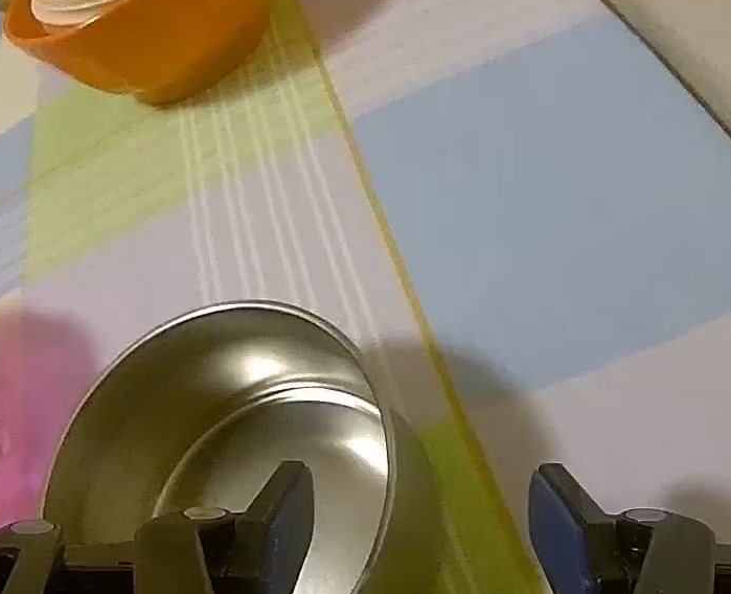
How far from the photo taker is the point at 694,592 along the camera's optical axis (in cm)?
7.3

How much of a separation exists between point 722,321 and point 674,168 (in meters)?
0.059

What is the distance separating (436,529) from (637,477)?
0.179ft

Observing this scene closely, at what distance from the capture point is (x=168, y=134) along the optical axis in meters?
0.359

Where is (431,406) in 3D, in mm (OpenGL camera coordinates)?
(19, -32, -228)

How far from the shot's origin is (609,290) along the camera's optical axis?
0.226 m

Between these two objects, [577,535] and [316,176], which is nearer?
[577,535]

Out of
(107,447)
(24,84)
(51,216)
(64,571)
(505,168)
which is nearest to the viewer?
(64,571)

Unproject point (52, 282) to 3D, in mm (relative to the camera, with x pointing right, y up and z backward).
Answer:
(-143, 6, -337)

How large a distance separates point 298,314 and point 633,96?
0.516 feet

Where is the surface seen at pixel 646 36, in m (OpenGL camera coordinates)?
(0.113, 0.105, -0.287)

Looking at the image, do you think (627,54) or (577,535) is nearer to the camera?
(577,535)

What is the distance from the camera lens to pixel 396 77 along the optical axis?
1.034 feet

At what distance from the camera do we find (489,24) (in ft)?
1.022

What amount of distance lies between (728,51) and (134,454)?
8.58 inches

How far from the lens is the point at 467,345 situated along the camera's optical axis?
0.235 metres

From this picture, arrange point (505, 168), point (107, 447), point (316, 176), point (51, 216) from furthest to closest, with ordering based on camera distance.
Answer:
point (51, 216) → point (316, 176) → point (505, 168) → point (107, 447)

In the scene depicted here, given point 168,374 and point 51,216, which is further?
point 51,216

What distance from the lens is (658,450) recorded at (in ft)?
0.637

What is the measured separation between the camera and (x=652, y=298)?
0.716 ft

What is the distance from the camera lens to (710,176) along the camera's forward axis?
0.231m

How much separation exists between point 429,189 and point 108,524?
15.9cm

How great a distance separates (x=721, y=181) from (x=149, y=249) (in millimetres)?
222
